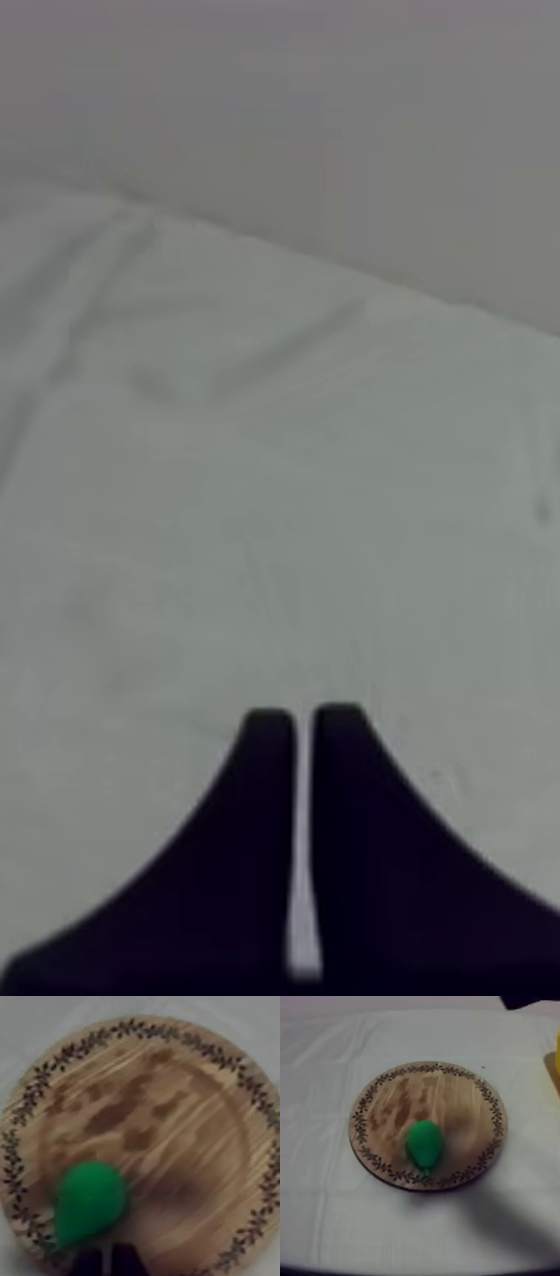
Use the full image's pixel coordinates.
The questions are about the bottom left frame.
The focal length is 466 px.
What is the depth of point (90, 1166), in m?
0.415
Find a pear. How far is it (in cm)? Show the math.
Location: (90, 1201)
Edges: (52, 1205), (124, 1213)
Apparent size = √((124 - 52)² + (1213 - 1205)²) = 72 px
Actual size ≈ 6.6 cm
Distance from the camera = focal length × actual size / apparent size = 466 × 6.6 / 72 = 42.7 cm
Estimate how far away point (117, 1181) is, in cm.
41.9
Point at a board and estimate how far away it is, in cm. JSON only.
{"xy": [187, 1120], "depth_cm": 47.3}
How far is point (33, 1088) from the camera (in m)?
0.486
